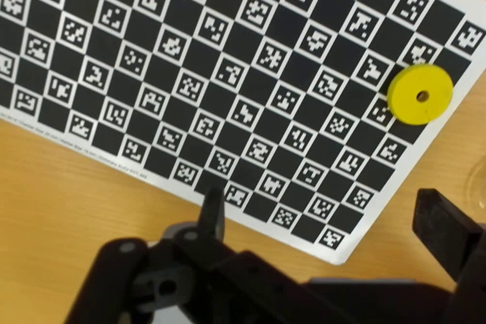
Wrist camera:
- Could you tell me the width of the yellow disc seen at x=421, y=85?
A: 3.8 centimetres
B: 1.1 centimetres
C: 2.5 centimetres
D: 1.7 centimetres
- A: 3.8 centimetres
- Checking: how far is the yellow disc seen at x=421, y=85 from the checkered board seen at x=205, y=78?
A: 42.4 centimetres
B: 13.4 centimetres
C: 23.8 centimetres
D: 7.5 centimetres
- B: 13.4 centimetres
